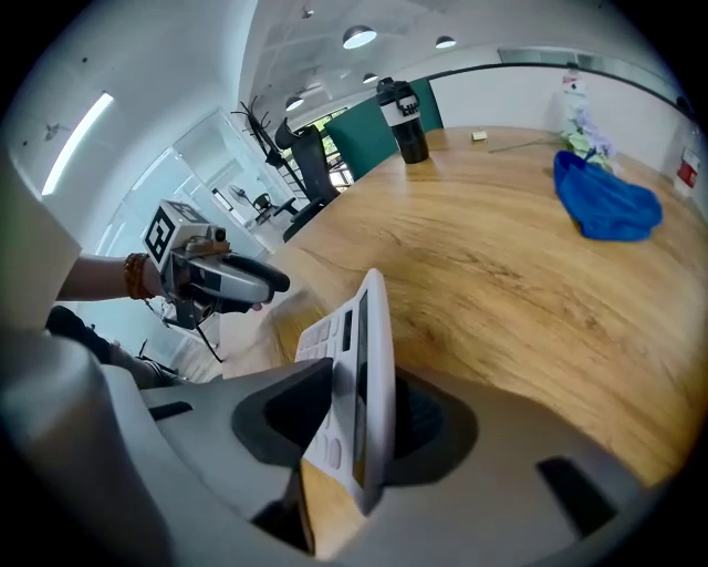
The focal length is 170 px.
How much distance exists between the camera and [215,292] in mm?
152

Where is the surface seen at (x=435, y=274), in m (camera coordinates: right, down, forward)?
(0.083, -0.005, 0.167)

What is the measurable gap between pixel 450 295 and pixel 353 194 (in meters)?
0.352

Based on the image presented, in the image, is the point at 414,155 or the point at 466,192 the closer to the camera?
the point at 466,192

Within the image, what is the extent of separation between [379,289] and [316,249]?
0.759 ft

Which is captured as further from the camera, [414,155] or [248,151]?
[248,151]

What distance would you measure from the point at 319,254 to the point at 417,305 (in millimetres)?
198

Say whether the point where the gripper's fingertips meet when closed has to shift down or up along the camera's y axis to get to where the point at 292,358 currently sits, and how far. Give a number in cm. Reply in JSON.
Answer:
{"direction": "down", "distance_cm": 4.4}

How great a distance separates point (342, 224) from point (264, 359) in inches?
10.60

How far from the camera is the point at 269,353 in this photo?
205 mm

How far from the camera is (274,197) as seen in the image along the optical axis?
11.142 ft

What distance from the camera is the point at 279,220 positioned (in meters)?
3.483

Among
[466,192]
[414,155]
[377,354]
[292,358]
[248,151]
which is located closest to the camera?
[377,354]

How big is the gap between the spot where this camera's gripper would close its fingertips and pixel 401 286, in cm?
10.0

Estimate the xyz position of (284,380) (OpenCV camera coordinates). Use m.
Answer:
(-0.035, 0.050, 0.070)

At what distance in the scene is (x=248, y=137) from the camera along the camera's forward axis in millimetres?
1914

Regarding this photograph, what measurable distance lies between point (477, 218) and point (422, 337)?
6.57 inches

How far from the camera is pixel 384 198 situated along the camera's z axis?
12.20 inches

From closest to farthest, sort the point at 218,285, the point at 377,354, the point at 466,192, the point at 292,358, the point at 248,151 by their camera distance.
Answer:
the point at 377,354
the point at 218,285
the point at 292,358
the point at 466,192
the point at 248,151

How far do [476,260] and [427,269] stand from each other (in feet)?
0.173

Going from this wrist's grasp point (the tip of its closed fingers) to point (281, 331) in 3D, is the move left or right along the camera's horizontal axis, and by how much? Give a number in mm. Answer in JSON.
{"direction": "left", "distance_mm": 100}

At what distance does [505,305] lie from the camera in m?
0.116

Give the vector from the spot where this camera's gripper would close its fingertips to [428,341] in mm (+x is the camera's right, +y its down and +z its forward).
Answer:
(69, 1, 25)

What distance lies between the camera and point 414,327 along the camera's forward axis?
14.5cm

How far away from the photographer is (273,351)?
8.03 inches

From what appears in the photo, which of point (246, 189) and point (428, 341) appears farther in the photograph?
point (246, 189)

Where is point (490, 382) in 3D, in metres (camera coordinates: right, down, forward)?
(0.098, 0.076, 0.091)
